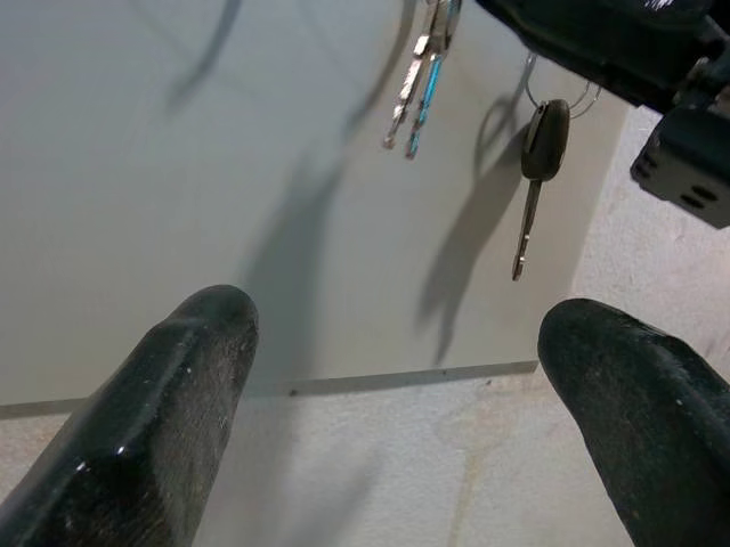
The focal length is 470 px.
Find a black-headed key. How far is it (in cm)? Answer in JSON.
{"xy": [545, 138], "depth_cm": 19.0}
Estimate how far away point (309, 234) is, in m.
0.189
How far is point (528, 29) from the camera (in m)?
0.125
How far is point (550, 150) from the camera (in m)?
0.190
